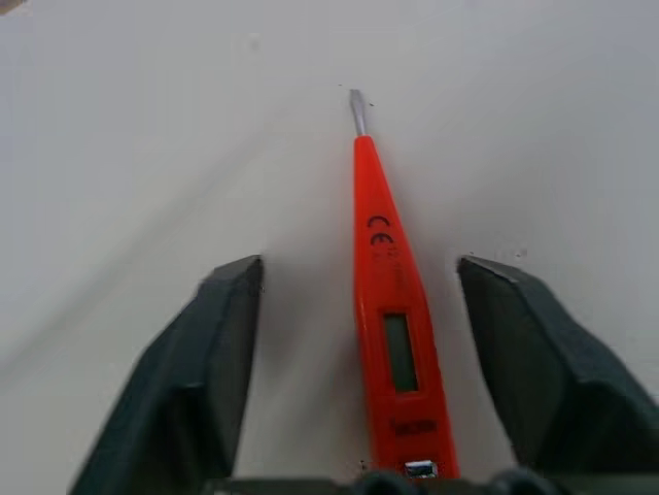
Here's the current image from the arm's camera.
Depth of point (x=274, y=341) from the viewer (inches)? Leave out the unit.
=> 3.8
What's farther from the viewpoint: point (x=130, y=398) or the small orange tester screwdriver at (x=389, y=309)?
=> small orange tester screwdriver at (x=389, y=309)
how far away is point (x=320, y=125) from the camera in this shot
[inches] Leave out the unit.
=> 4.7
